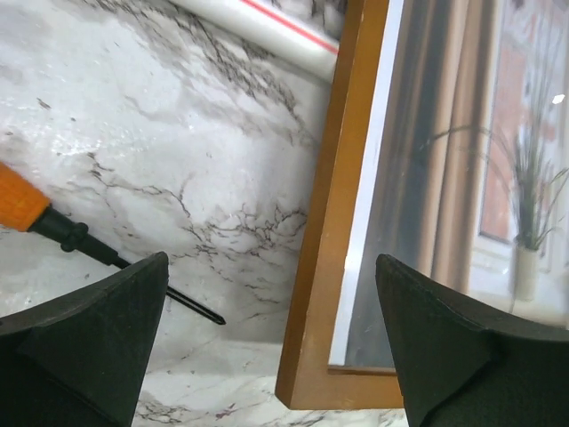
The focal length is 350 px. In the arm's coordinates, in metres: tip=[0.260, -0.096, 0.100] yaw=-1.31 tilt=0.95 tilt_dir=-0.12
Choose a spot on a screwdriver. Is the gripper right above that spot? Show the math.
Screwdriver: pixel (27, 211)
Spot straight below the gripper: (214, 244)
Gap right in the picture: about -0.097 m
Gap up in the picture: about 0.022 m
Picture right, in the arm's axes = (cos(yaw), sin(yaw)) = (cos(-1.31), sin(-1.31)) = (0.258, -0.966)
Picture up, in the arm's axes = (-sin(yaw), cos(yaw)) = (0.966, 0.258)
Move = gap right * picture right + gap up * picture up = -0.097 * (0.258, -0.966) + 0.022 * (0.966, 0.258) = (-0.004, 0.099) m
Target = tip + move = (0.260, -0.096) + (-0.004, 0.099) = (0.256, 0.003) m
Distance to move = sqrt((-0.004)^2 + 0.099^2) = 0.099 m
Lined up (within 0.02 m)? 0.099 >= 0.02, so no
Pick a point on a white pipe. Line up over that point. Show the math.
White pipe: pixel (255, 21)
Spot straight below the gripper: (214, 244)
Gap right in the picture: about 0.016 m
Gap up in the picture: about 0.134 m
Picture right, in the arm's axes = (cos(yaw), sin(yaw)) = (cos(-1.31), sin(-1.31)) = (0.258, -0.966)
Picture up, in the arm's axes = (-sin(yaw), cos(yaw)) = (0.966, 0.258)
Move = gap right * picture right + gap up * picture up = 0.016 * (0.258, -0.966) + 0.134 * (0.966, 0.258) = (0.134, 0.019) m
Target = tip + move = (0.260, -0.096) + (0.134, 0.019) = (0.394, -0.077) m
Distance to move = sqrt(0.134^2 + 0.019^2) = 0.135 m
Lined up before the move (within 0.02 m)? 0.135 >= 0.02, so no
